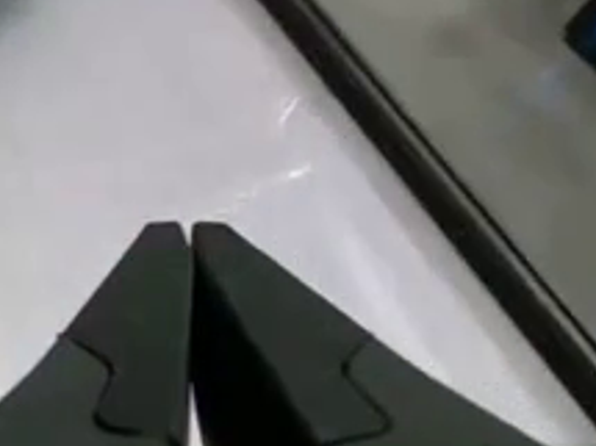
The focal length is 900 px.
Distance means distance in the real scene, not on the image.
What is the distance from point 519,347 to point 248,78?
181 mm

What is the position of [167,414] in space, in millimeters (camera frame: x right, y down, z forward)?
(-9, 13, 65)

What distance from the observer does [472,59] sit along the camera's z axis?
2615mm

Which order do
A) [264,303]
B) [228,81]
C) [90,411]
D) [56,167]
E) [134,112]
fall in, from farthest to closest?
1. [228,81]
2. [134,112]
3. [56,167]
4. [264,303]
5. [90,411]

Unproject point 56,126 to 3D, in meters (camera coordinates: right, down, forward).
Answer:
(-0.103, -0.041, 0.375)

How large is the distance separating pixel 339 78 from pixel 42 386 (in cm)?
45.0

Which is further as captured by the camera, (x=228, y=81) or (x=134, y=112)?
(x=228, y=81)

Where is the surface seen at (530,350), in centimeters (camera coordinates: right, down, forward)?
(10.3, 5.7, 45.8)

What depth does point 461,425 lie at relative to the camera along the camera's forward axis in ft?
0.219

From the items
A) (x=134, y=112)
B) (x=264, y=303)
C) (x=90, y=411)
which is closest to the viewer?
(x=90, y=411)

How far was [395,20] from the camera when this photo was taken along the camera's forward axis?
8.290 ft

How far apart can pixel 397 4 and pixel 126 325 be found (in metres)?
2.609

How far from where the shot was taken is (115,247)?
0.354 m

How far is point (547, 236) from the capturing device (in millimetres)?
2257

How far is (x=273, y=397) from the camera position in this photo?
0.247 feet

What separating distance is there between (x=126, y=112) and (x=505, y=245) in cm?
20.2

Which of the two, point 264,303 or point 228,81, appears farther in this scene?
point 228,81

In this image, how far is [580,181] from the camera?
8.200ft

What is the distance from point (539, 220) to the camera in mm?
2279

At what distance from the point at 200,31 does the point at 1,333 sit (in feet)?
0.740

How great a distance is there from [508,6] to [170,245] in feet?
9.891

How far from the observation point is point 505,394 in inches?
16.85

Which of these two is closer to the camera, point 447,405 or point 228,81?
point 447,405
